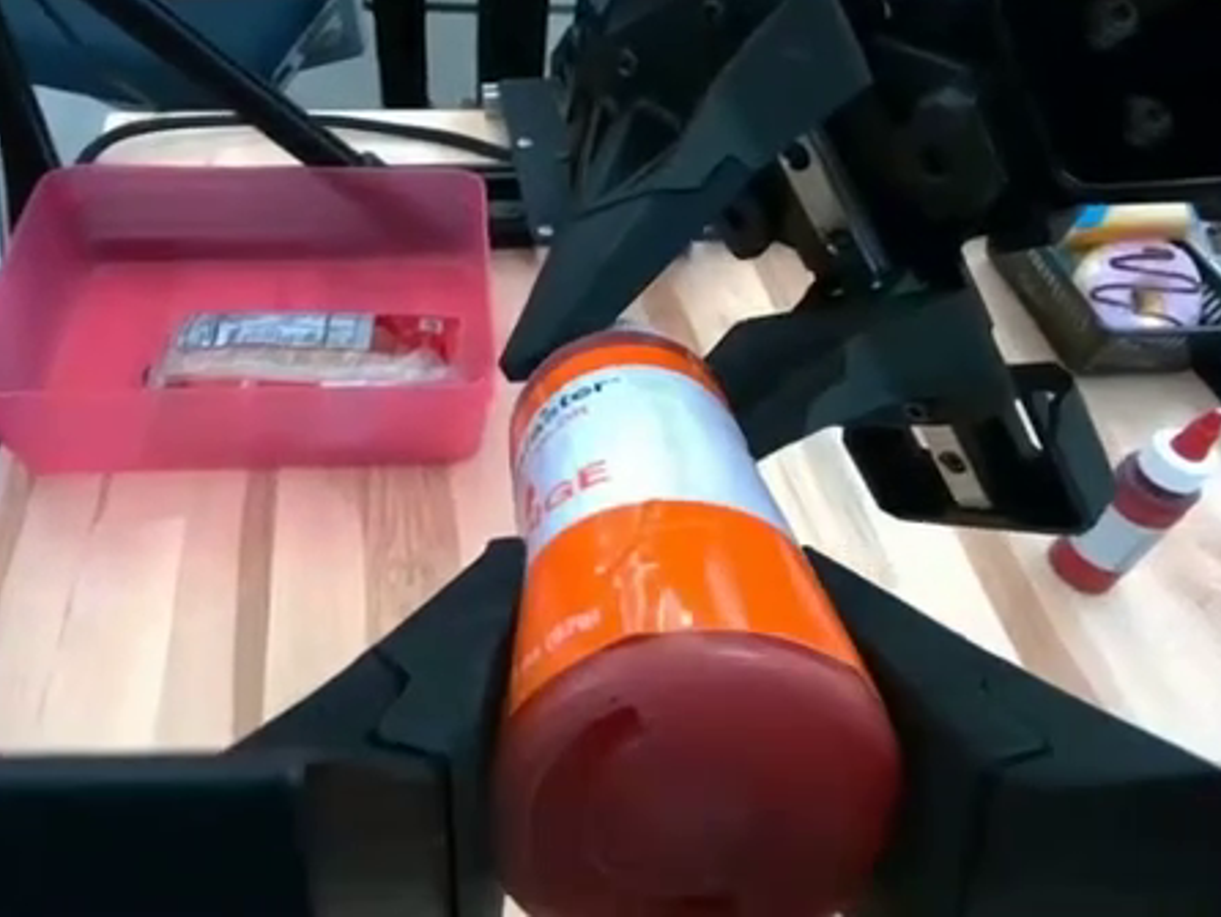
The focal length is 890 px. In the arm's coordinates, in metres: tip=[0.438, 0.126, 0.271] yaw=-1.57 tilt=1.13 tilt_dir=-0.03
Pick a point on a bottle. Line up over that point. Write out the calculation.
Bottle: pixel (652, 562)
Going straight down, the gripper lands at: (660, 579)
Offset right in the image: about -0.005 m
Offset up in the image: about -0.017 m
Image right, in the arm's axes = (cos(yaw), sin(yaw)) = (cos(-1.57), sin(-1.57)) = (0.001, -1.000)
Image up, in the arm's axes = (-sin(yaw), cos(yaw)) = (1.000, 0.001)
Move = offset right * image right + offset up * image up = -0.005 * (0.001, -1.000) + (-0.017) * (1.000, 0.001) = (-0.017, 0.005) m
Target = tip + move = (0.438, 0.126) + (-0.017, 0.005) = (0.421, 0.131) m
Distance to move = sqrt((-0.017)^2 + 0.005^2) = 0.018 m
Lined up to begin with (within 0.02 m)? 0.018 < 0.02, so yes
